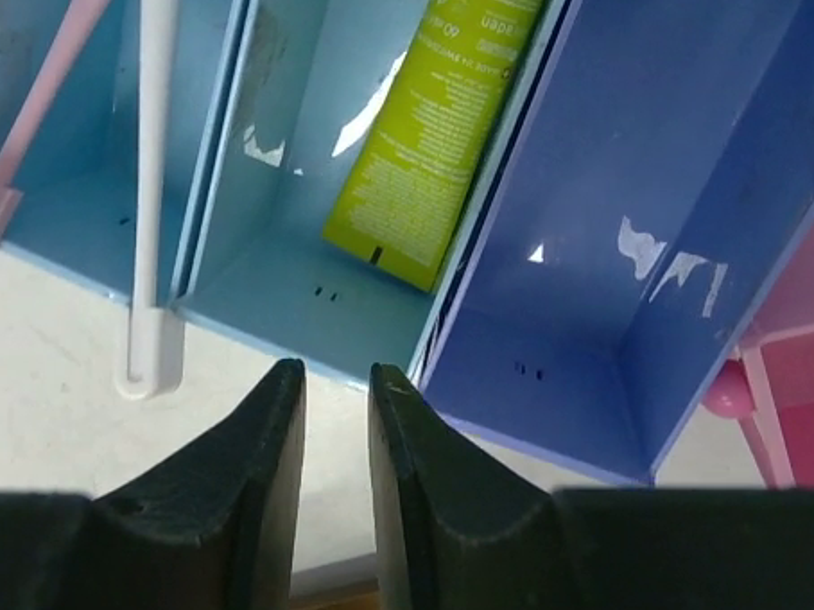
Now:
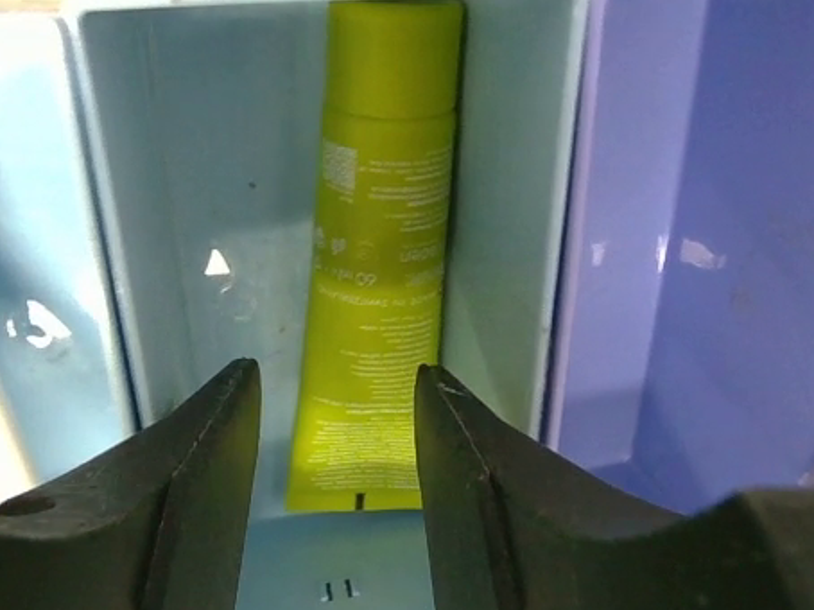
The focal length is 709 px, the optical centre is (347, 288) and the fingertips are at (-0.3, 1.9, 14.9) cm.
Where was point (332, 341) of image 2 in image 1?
[407, 79]
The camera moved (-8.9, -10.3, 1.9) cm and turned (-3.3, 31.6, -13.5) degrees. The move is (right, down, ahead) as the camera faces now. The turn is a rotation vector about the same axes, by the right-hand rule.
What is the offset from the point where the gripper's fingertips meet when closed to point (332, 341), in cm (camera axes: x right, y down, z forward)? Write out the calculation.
Match in image 1: (407, 79)
Lens distortion: small
With the camera's turn undone = (407, 79) rotated by (3.3, -31.6, 13.5) degrees = (53, -17)
Parallax in y = -17 − 341 = -358 px
Pixels from centre = -17 − 288 = -305 px
Depth = (focal length × move down − pixels from centre × move ahead) / parallax = (709 × (-10.3) − (-305) × 1.9) / (-358) = (-7302.7 − (-579.5)) / (-358) = -6723.2 / (-358) = 18.8 cm
Right of the camera = (x − centre x) × depth / focal length = (332 − 347) × 18.8 / 709 = -0.4 cm
Down from the camera = (y − centre y) × depth / focal length = (341 − 288) × 18.8 / 709 = 1.4 cm
From the fingertips = (right, down, depth) − fingertips = (-0.4, 1.4, 18.8) − (-0.3, 1.9, 14.9) = (-0.1, -0.5, 3.9) cm
Would the fingertips close on that exact spot? no
